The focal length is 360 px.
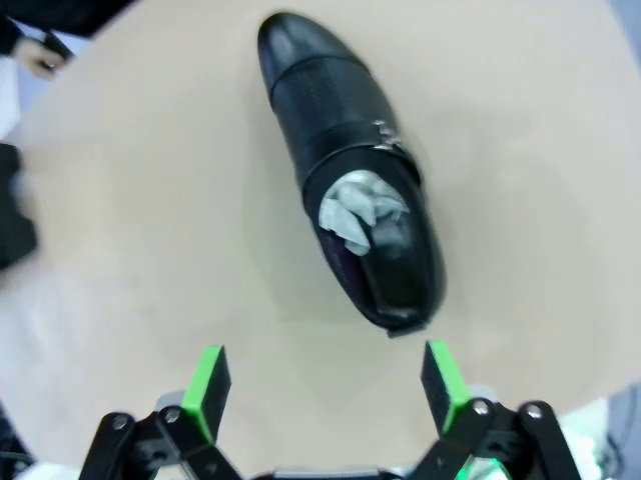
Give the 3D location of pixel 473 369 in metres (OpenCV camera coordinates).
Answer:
(0.143, 0.114, 0.307)

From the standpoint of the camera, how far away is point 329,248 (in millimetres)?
230

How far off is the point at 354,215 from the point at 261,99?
0.163 metres

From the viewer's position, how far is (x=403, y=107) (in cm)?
28.1

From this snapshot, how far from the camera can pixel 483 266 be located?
290 millimetres

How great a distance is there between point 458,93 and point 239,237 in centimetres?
23.3

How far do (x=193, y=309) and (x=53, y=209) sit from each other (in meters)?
0.252

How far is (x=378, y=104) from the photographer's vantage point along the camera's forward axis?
0.243m

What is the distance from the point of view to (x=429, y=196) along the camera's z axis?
290 mm

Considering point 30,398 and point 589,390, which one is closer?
point 589,390

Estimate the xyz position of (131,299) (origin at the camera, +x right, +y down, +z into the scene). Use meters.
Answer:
(-0.218, 0.059, 0.377)

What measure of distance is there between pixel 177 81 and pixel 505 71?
308 millimetres

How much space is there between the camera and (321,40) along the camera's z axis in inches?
9.88

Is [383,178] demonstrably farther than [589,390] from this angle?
No

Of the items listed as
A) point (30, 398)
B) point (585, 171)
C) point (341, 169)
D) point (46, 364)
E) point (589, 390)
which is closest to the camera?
point (341, 169)

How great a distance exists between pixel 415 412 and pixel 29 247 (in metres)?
0.531

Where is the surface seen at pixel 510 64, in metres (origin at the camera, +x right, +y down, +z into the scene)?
(0.162, -0.157, 0.253)

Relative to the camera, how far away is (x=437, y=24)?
10.24 inches

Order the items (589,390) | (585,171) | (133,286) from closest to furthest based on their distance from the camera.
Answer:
(585,171) < (589,390) < (133,286)

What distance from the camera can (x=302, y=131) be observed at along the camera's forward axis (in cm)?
23.8

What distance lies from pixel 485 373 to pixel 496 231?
0.442 ft

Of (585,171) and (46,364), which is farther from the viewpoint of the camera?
(46,364)

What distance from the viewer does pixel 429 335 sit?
31.1 centimetres
